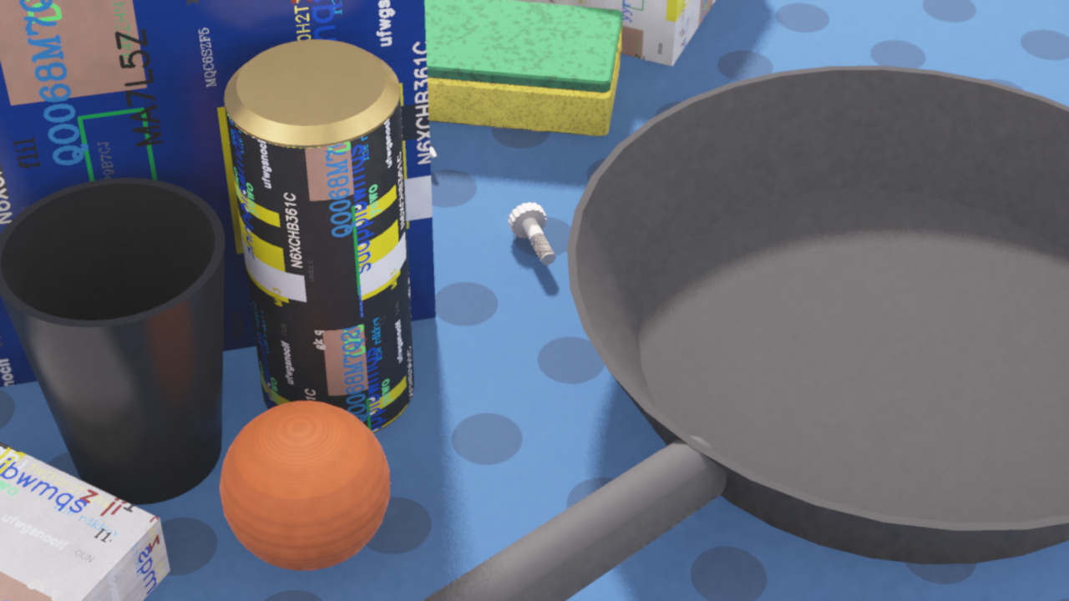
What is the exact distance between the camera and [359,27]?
556mm

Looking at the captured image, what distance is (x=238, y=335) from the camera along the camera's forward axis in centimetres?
62.9

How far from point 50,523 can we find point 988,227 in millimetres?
370

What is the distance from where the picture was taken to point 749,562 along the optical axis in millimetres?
565

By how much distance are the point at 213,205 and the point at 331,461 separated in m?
0.11

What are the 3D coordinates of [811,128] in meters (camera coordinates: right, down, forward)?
(0.110, -0.068, 0.695)

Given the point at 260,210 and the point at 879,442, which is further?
the point at 879,442

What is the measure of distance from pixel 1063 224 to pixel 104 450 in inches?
14.51

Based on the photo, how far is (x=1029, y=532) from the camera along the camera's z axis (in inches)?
20.59

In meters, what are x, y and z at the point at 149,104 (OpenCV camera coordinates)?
(-0.122, -0.062, 0.556)

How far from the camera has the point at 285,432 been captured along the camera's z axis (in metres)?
0.53

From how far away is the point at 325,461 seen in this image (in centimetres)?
52.8

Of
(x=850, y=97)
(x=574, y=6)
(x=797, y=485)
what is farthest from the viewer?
(x=574, y=6)

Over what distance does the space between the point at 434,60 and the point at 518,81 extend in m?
0.04

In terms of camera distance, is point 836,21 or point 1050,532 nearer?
point 1050,532

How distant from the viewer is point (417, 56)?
56.9 centimetres

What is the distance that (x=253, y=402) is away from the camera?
615 millimetres
